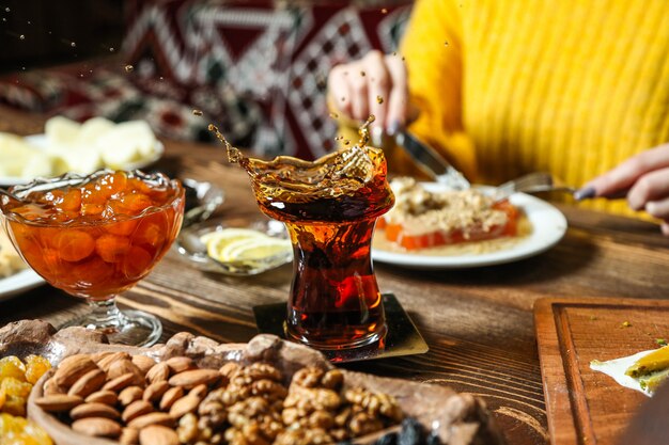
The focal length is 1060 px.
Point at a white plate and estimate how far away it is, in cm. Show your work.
Position in the image: (519, 251)
Edges: (374, 259), (564, 221)
Size in pixels = √((564 - 374)² + (259 - 221)²) = 194 px
Physical size ≈ 17.4 cm
Depth = focal length × physical size / size in pixels = 1060 × 17.4 / 194 = 95.1 cm
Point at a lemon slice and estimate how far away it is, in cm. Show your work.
Position in the image: (243, 245)
Edges: (200, 239), (290, 247)
Size in pixels = √((290 - 200)² + (247 - 239)²) = 90 px
Physical size ≈ 7.8 cm
Depth = focal length × physical size / size in pixels = 1060 × 7.8 / 90 = 91.9 cm
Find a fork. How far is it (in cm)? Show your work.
Position in the image: (531, 186)
Edges: (495, 190), (575, 188)
Size in pixels = √((575 - 495)² + (190 - 188)²) = 80 px
Physical size ≈ 8.0 cm
Depth = focal length × physical size / size in pixels = 1060 × 8.0 / 80 = 106.0 cm
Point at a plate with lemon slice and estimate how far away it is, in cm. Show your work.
Position in the image: (236, 245)
Edges: (176, 245), (292, 247)
Size in pixels = √((292 - 176)² + (247 - 245)²) = 116 px
Physical size ≈ 10.0 cm
Depth = focal length × physical size / size in pixels = 1060 × 10.0 / 116 = 91.4 cm
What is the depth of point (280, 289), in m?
0.896
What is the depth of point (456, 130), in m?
1.430
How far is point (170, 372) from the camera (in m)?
0.678
